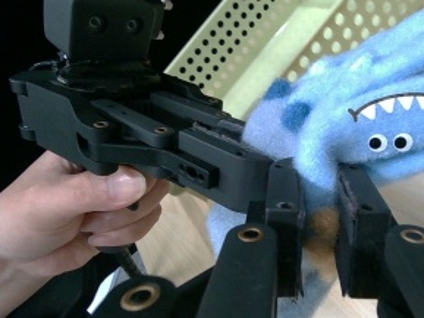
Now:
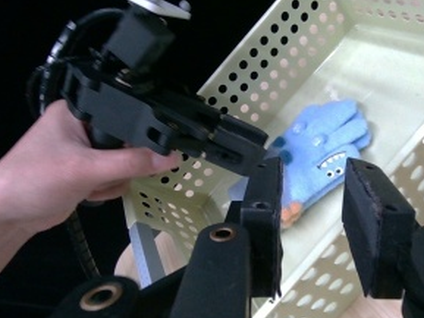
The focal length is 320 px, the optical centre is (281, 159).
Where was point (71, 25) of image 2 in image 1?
moved
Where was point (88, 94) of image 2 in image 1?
moved
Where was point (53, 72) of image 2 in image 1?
moved
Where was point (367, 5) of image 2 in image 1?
out of view
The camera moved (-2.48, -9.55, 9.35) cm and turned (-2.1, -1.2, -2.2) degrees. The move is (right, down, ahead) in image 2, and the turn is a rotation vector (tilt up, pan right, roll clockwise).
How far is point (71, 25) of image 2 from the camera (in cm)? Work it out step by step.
Same point in image 1: it moved, so can't triangulate
Depth by eye ≈ 19.8 cm
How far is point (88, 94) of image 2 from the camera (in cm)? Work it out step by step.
Same point in image 1: it moved, so can't triangulate
Depth by eye ≈ 19.1 cm
